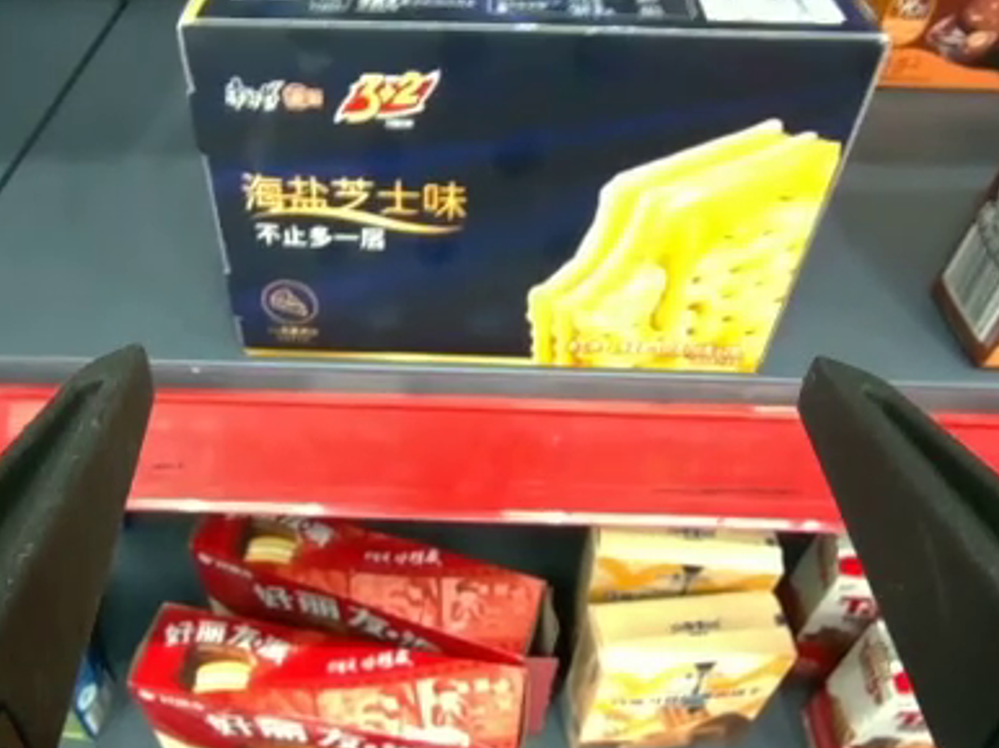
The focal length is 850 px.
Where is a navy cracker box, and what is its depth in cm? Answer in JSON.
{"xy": [521, 156], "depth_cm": 20.2}
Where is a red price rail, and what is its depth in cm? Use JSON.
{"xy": [84, 275], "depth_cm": 28.3}
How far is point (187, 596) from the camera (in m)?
0.638
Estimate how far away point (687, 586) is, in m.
0.516
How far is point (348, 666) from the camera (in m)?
0.495
